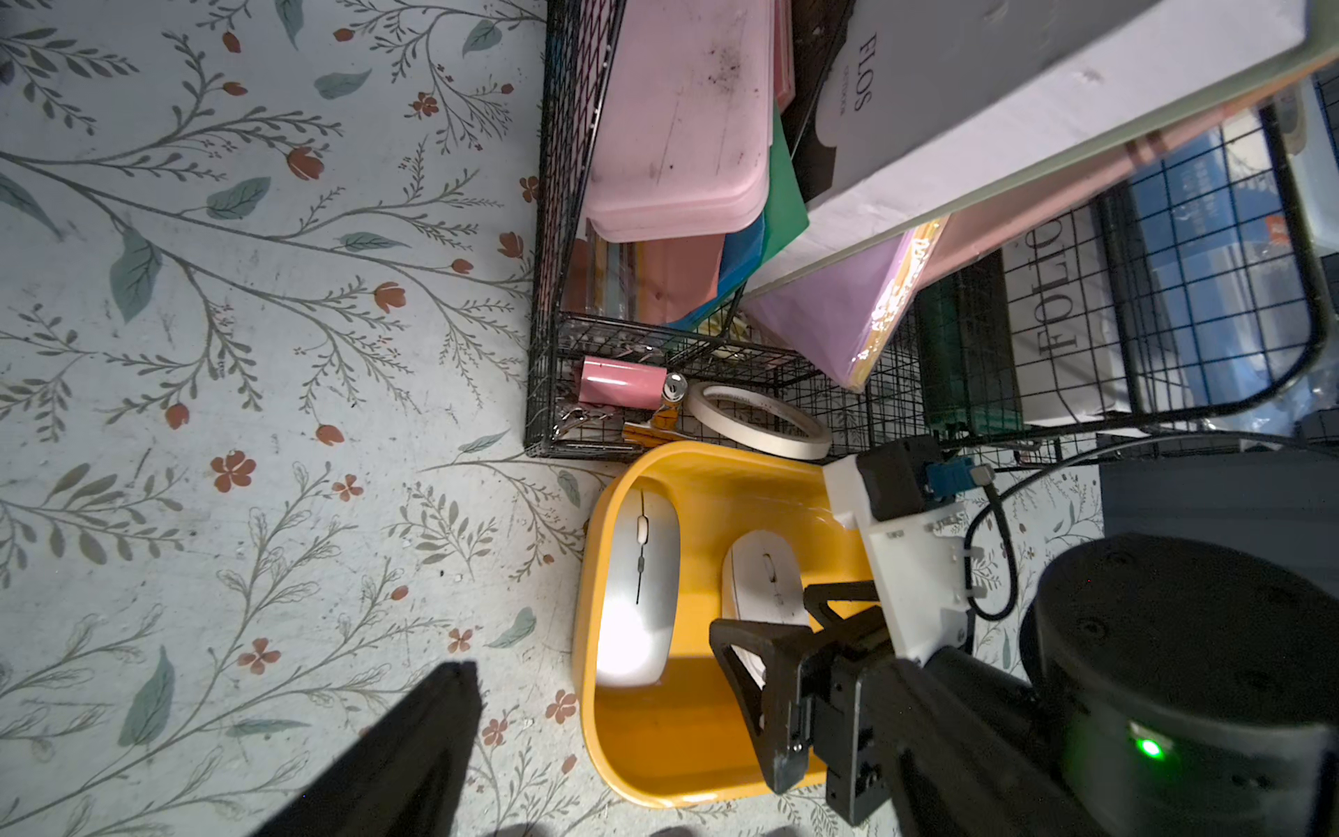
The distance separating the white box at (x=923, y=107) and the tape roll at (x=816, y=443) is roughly 0.15 m.
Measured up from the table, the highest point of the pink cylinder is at 0.04 m.
